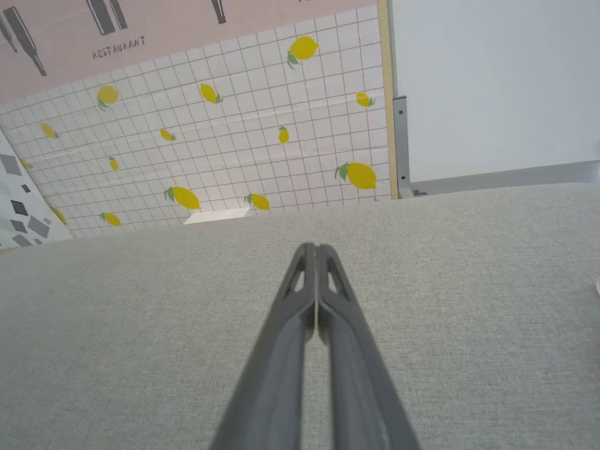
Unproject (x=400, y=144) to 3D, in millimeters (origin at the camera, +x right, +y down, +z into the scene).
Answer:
(297, -237, 903)

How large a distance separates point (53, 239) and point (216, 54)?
1.05 m

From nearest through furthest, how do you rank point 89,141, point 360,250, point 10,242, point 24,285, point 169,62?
1. point 360,250
2. point 24,285
3. point 169,62
4. point 89,141
5. point 10,242

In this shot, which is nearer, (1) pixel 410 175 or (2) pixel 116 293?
(2) pixel 116 293

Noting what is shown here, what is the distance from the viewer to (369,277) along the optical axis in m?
0.28

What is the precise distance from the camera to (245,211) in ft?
3.26

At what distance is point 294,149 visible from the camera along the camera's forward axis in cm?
88.9

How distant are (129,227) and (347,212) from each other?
1.02 metres

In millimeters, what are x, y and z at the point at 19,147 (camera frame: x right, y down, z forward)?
(-955, -265, 1037)

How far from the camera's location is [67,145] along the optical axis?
100.2cm

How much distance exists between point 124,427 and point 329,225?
0.27m

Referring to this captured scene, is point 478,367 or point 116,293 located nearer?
point 478,367

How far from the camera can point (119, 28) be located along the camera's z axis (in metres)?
0.79

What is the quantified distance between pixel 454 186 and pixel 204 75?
850 millimetres

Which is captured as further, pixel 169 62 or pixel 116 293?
pixel 169 62

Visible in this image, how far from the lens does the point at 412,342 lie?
0.714ft

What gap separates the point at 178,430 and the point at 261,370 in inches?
7.35

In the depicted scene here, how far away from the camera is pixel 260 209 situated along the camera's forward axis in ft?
3.29

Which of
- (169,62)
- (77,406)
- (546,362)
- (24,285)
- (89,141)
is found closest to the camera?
(546,362)

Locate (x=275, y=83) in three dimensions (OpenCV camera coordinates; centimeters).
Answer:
(-6.1, -36.9, 80.3)

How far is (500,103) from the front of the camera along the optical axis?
88.3 cm

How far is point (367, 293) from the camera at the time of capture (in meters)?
0.27

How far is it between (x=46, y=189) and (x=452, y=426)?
140.4cm
